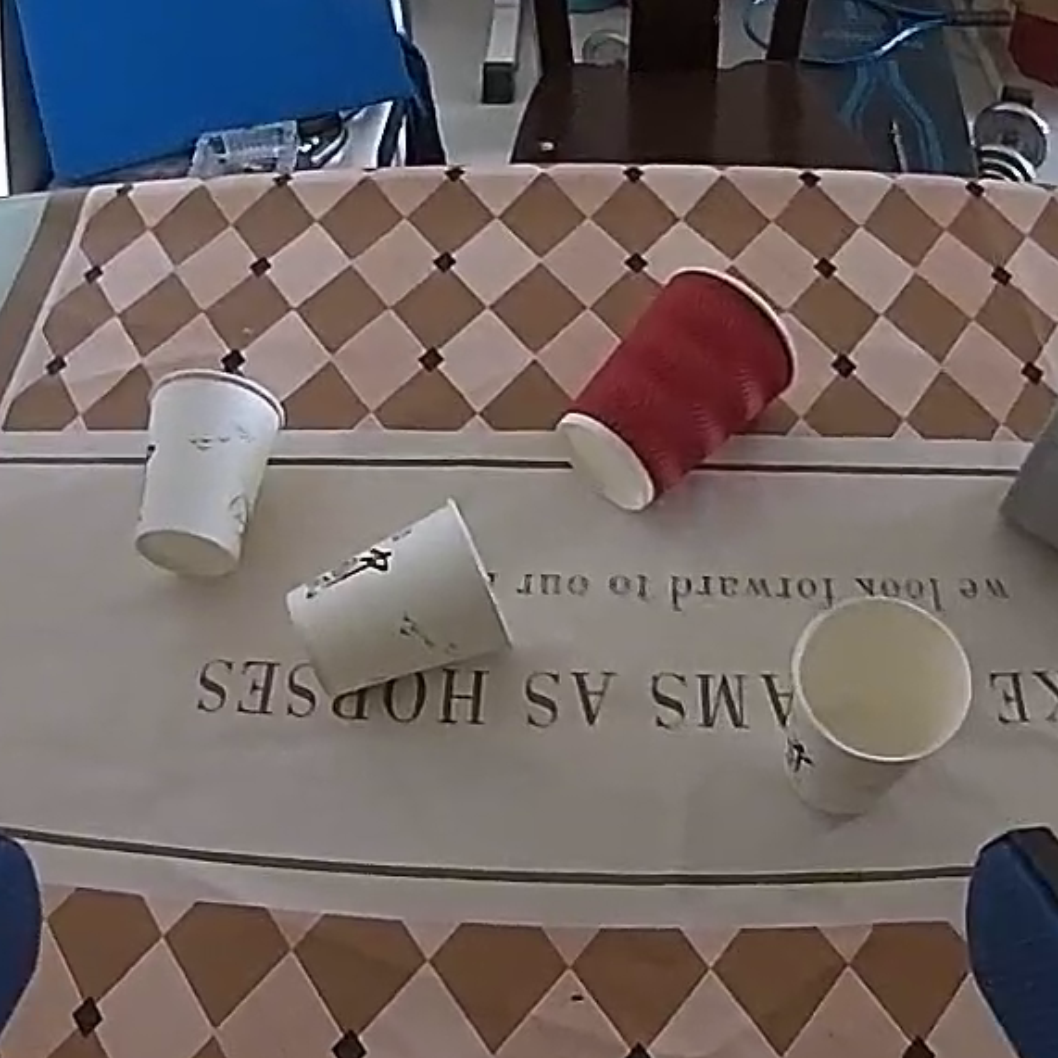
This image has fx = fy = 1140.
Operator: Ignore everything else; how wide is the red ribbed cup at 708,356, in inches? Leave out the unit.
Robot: 2.8
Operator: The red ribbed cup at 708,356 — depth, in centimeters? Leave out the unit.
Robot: 55.4
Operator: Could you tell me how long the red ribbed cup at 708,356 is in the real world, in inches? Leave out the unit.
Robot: 5.0
